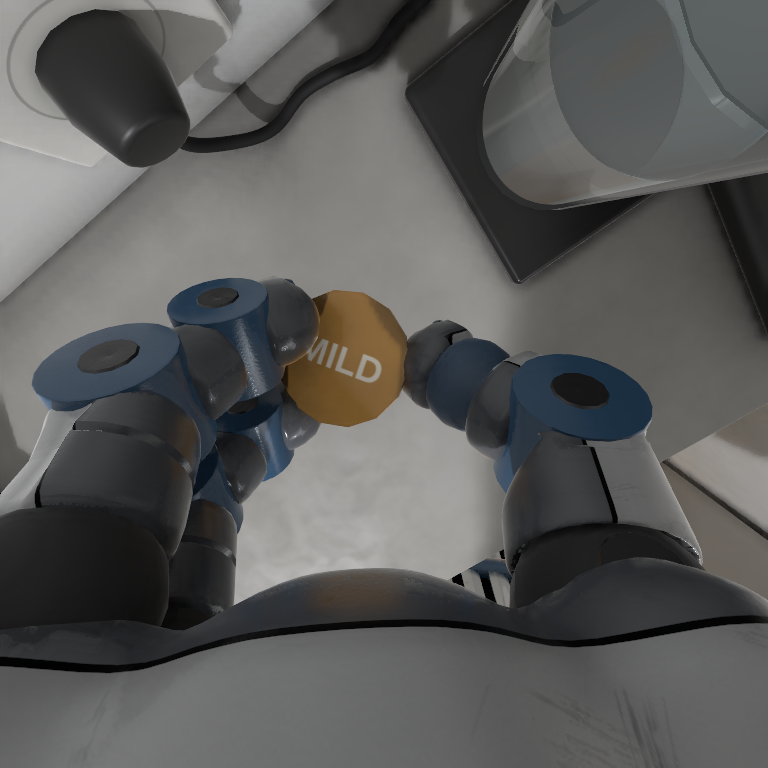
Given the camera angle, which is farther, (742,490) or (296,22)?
(742,490)

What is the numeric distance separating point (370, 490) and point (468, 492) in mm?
71

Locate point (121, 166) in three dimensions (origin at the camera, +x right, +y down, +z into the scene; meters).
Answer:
(-0.133, -0.110, 0.201)

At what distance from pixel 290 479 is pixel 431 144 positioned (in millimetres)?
228

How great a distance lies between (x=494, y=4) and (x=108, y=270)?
0.254m

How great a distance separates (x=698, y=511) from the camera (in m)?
1.079

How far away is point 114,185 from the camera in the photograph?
8.32 inches

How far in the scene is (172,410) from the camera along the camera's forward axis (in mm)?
66

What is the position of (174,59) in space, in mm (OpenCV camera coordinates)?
(-78, -120, 147)

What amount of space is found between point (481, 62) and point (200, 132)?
0.150 m

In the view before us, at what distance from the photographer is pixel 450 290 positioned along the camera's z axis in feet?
0.794

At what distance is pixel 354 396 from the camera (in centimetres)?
10.6

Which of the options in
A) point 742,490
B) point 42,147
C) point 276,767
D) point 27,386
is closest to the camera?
point 276,767

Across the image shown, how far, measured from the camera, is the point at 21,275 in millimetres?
229

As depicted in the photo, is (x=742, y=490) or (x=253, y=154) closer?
(x=253, y=154)

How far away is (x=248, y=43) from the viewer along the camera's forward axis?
182mm

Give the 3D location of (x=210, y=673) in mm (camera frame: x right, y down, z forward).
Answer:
(-13, 22, 31)

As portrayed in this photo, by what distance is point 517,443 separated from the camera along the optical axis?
8.2 centimetres

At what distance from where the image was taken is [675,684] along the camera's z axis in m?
0.034

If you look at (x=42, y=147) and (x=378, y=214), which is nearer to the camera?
(x=42, y=147)

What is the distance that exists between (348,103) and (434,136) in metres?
0.050

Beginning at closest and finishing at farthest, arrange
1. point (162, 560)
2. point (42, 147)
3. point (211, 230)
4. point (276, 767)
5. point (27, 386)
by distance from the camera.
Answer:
point (276, 767) < point (162, 560) < point (42, 147) < point (211, 230) < point (27, 386)

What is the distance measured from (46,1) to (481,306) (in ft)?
0.695
